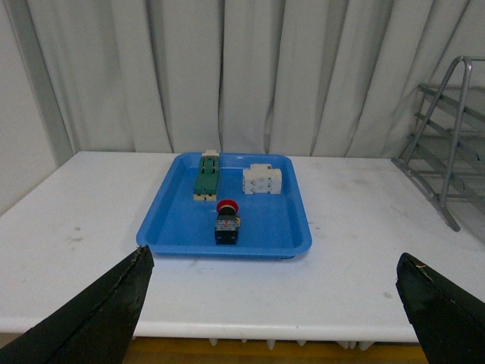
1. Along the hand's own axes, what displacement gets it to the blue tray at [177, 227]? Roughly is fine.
It's 0.12 m to the left, 0.25 m down and 0.34 m forward in the gripper's frame.
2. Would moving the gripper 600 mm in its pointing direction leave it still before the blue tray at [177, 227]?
nope
